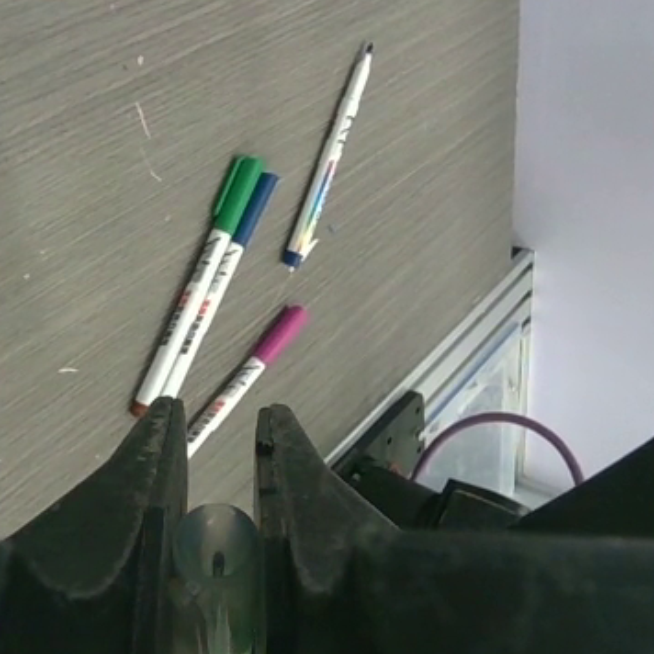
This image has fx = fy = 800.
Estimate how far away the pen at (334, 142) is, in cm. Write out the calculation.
Actual size ≈ 13.7 cm
Edges: (292, 269), (368, 43)
Size in pixels = sqrt((368 - 292)^2 + (269 - 43)^2) = 238 px
Distance = focal length * actual size / size in pixels = 800 * 13.7 / 238 = 46.1 cm
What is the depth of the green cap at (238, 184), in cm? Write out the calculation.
Actual size ≈ 3.9 cm
Edges: (220, 228), (251, 156)
Size in pixels = sqrt((251 - 220)^2 + (228 - 156)^2) = 78 px
Distance = focal length * actual size / size in pixels = 800 * 3.9 / 78 = 40.0 cm
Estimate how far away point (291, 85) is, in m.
0.415
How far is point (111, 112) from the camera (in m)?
0.332
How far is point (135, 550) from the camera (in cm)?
7.8
